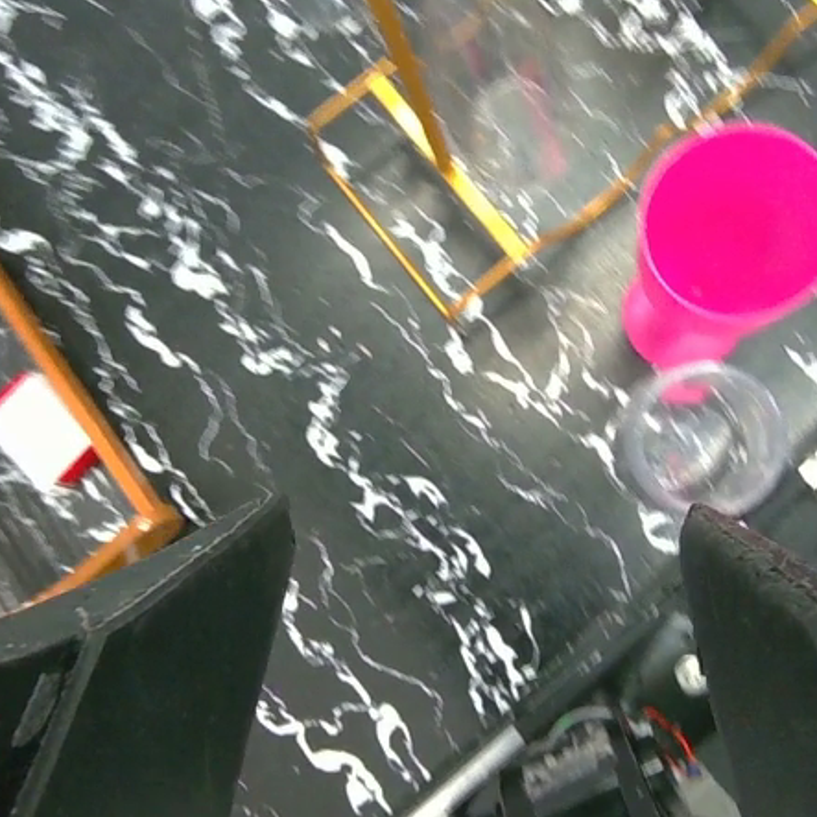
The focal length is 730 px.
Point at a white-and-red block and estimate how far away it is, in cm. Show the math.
Location: (30, 423)
Opposite edges: (4, 390), (76, 481)
Size in the image = sqrt((76 - 4)^2 + (481 - 390)^2) = 116 px
True size ≈ 7.9 cm
Distance = focal length * true size / size in the image = 730 * 7.9 / 116 = 49.7 cm
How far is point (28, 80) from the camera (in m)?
0.52
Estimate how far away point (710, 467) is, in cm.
29.9
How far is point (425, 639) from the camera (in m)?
0.46
